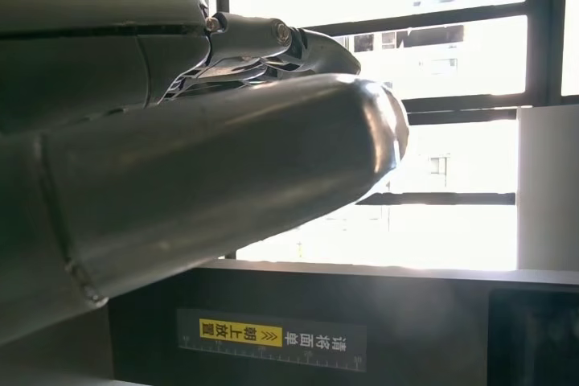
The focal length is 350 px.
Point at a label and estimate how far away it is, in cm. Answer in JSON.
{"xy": [291, 341], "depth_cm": 35.8}
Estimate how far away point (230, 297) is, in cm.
37.4
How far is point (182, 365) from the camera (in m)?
0.396
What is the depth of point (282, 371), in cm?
36.3
